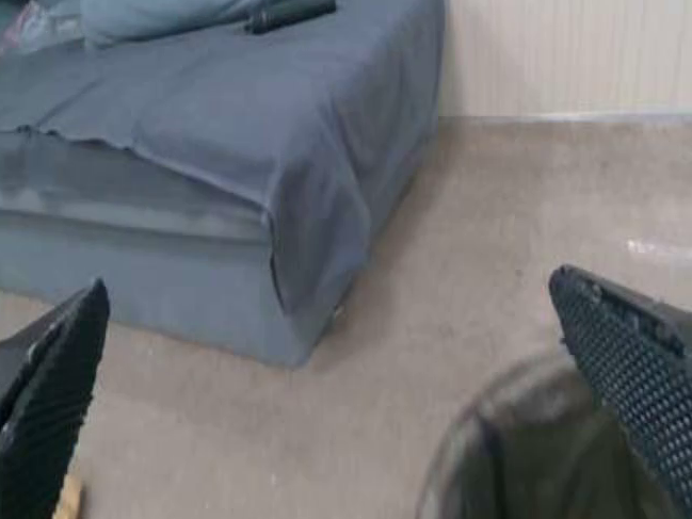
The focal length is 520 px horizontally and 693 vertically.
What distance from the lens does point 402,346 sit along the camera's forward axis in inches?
31.26

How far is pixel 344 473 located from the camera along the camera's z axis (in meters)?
0.65

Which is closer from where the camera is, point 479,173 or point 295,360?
point 295,360

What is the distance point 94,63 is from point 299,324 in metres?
0.65

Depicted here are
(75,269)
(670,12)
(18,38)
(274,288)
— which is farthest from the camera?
(18,38)

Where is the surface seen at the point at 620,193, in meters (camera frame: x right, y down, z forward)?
(0.486, -0.088, 0.998)

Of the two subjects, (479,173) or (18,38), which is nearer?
(479,173)

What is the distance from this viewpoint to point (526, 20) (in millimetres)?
1190

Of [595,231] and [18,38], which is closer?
[595,231]

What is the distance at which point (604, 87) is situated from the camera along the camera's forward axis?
1.19m

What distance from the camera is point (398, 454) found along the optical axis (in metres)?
0.66

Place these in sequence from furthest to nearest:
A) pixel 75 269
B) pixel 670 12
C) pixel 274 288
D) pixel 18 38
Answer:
1. pixel 18 38
2. pixel 670 12
3. pixel 75 269
4. pixel 274 288

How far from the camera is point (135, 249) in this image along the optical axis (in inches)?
31.43

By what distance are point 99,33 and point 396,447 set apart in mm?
948

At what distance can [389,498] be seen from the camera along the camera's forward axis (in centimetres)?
61.7

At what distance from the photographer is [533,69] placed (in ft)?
4.02

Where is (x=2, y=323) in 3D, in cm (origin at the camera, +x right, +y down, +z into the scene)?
(-68.8, 9.7, 96.9)

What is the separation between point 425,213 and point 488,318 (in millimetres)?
279

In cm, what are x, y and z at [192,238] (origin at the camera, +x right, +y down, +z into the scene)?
(-22.3, -2.3, 73.8)

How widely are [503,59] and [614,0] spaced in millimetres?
223

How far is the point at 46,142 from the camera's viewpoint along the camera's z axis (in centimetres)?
75.2

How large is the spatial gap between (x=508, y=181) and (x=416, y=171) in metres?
0.19

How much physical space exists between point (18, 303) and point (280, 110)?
2.365ft
